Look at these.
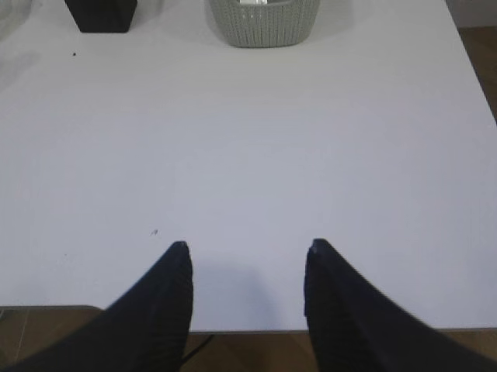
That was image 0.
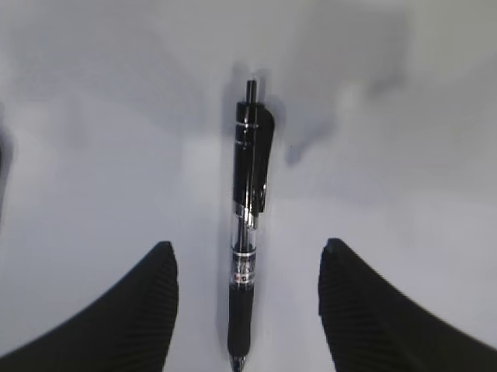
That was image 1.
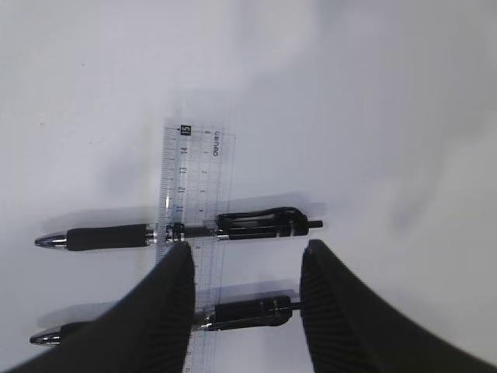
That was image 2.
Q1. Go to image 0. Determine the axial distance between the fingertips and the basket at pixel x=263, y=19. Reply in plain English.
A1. Measured along the approach axis, the fingertips are short of the basket at pixel x=263, y=19 by 0.415 metres.

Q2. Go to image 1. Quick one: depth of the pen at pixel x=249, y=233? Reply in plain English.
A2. From where the picture was taken, the pen at pixel x=249, y=233 is about 0.168 metres away.

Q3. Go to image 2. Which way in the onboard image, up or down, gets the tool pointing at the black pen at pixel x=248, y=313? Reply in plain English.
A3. To point right at the black pen at pixel x=248, y=313, the image-frame shift for the gripper is down.

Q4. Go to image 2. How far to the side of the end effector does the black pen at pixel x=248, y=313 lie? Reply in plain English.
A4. Compared with the fingertips, the black pen at pixel x=248, y=313 sits off to the side by 0.002 metres to the right.

